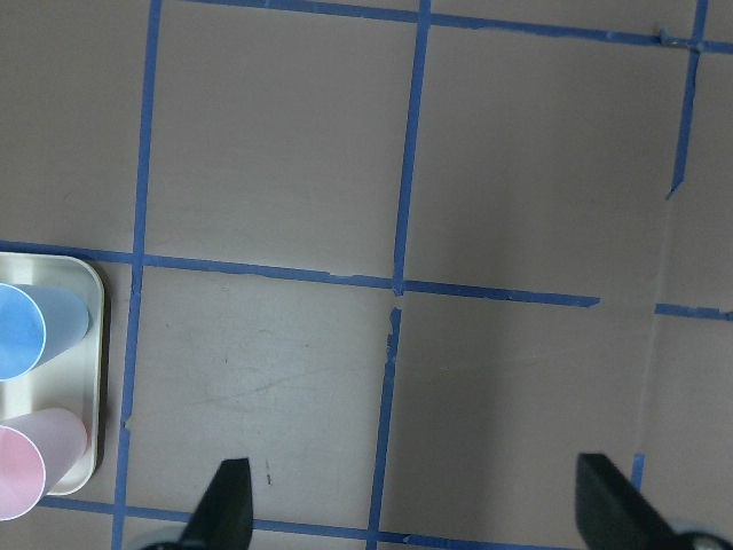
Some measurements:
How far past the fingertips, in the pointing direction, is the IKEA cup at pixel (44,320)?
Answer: Along the gripper's pointing direction, the IKEA cup at pixel (44,320) lies ahead of the fingertips by 9.7 in.
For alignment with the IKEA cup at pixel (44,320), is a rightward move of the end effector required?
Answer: No.
